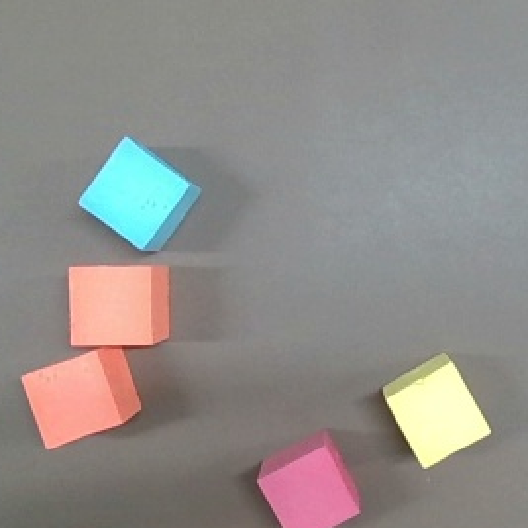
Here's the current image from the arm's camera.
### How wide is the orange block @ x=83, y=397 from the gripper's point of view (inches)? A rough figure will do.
Something like 3 in.

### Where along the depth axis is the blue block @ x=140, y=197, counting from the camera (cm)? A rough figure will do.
That's 56 cm.

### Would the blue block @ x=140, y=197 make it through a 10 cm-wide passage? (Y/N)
Y

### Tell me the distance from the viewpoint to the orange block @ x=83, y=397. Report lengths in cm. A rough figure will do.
That's 56 cm.

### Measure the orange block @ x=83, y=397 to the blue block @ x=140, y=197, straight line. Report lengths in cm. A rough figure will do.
Somewhere around 15 cm.

